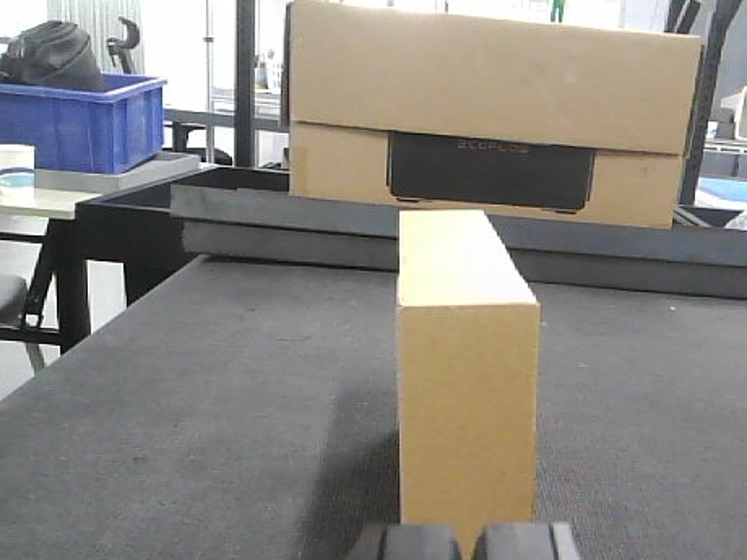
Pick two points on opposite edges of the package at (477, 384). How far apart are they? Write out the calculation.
Real span ~ 5.5 cm
Opposite edges: (398, 384), (536, 384)
Span in the image = 536 - 398 = 138 px
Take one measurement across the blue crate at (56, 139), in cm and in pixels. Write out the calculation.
Real span ~ 14.8 cm
Opposite edges: (56, 169), (58, 90)
Span in the image = sqrt((58 - 56)**2 + (169 - 90)**2) = 79 px
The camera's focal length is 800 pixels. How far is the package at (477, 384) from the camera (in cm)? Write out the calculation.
Distance from the camera = focal length * real span / span in the image = 800 * 5.5 / 138 = 31.9 cm
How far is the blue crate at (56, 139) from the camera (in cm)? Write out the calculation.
Distance from the camera = focal length * real span / span in the image = 800 * 14.8 / 79 = 149.9 cm
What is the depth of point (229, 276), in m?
0.911
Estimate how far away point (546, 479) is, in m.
0.502
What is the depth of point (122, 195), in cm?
146.9
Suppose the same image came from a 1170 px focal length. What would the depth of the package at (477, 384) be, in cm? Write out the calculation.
Distance from the camera = focal length * real span / span in the image = 1170 * 5.5 / 138 = 46.6 cm
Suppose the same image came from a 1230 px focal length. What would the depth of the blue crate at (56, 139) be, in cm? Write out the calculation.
Distance from the camera = focal length * real span / span in the image = 1230 * 14.8 / 79 = 230.4 cm
